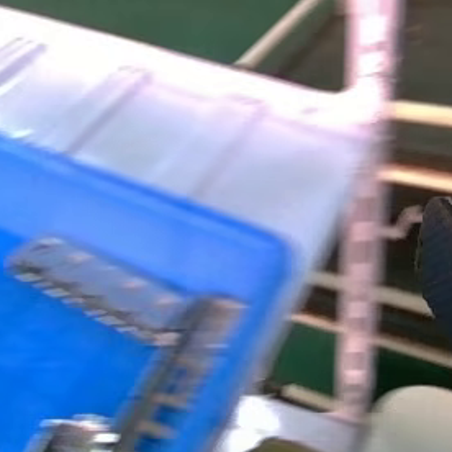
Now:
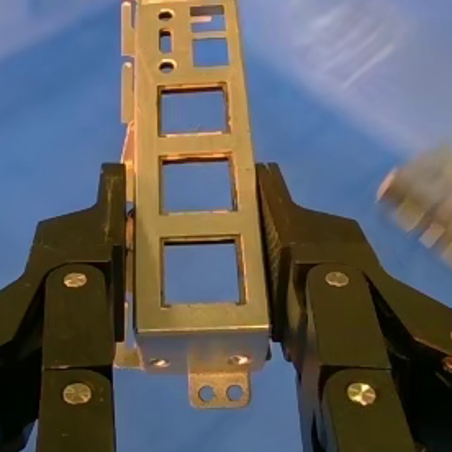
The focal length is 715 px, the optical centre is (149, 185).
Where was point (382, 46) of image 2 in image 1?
out of view
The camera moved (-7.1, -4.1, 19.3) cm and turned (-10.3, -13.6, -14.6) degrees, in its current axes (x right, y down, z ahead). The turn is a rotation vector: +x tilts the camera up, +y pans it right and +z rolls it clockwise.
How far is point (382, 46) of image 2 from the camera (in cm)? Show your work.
In image 1: out of view, so can't triangulate
Depth by eye ~ 30.1 cm
